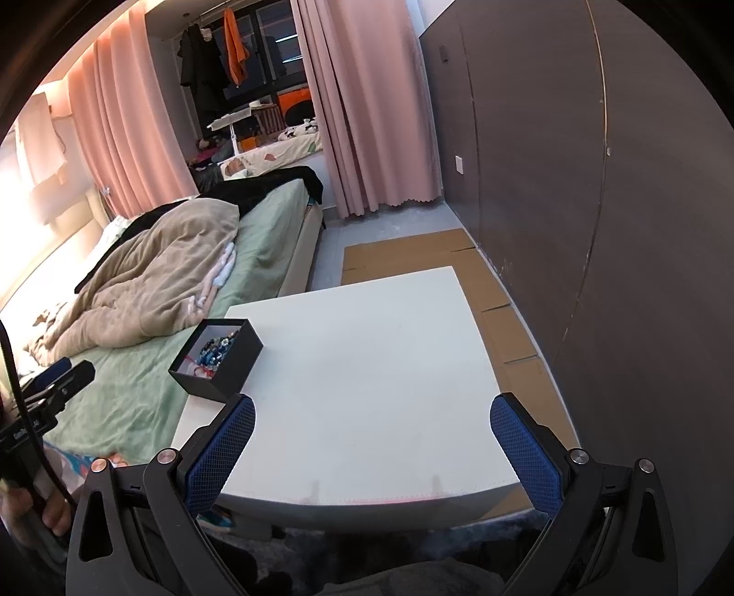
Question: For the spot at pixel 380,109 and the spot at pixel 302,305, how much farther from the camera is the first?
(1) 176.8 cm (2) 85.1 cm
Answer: 2

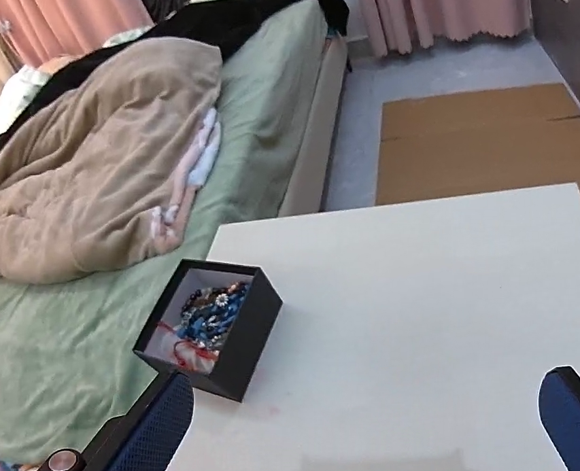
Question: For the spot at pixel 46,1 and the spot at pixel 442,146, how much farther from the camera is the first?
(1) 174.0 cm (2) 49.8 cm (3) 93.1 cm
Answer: 2

